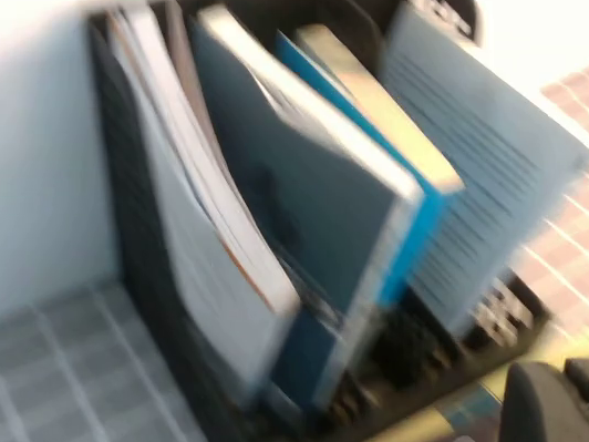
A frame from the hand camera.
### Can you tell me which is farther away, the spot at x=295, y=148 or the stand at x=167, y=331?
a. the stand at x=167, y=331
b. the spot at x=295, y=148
a

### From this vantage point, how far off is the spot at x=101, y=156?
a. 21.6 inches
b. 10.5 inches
a

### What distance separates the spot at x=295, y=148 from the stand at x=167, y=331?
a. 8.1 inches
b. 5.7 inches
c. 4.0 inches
a

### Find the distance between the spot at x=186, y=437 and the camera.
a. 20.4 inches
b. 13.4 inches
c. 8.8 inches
a

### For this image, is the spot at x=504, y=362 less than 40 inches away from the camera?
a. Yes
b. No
a

